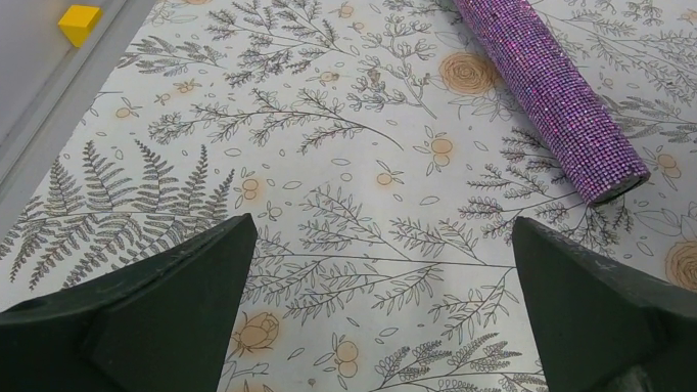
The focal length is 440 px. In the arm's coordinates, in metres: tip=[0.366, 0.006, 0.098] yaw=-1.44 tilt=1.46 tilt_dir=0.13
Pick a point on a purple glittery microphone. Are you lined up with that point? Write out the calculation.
Purple glittery microphone: pixel (591, 147)
Spot straight below the gripper: (380, 305)
Gap right in the picture ≈ 0.112 m
Gap up in the picture ≈ 0.073 m
Picture right, in the arm's axes = (cos(yaw), sin(yaw)) = (cos(-1.44), sin(-1.44)) = (0.130, -0.991)
Picture up, in the arm's axes = (-sin(yaw), cos(yaw)) = (0.991, 0.130)
Move = gap right * picture right + gap up * picture up = 0.112 * (0.130, -0.991) + 0.073 * (0.991, 0.130) = (0.087, -0.102) m
Target = tip + move = (0.366, 0.006) + (0.087, -0.102) = (0.453, -0.096) m
Length of the move = sqrt(0.087^2 + (-0.102)^2) = 0.134 m
Lined up (within 0.02 m)? 0.134 >= 0.02, so no
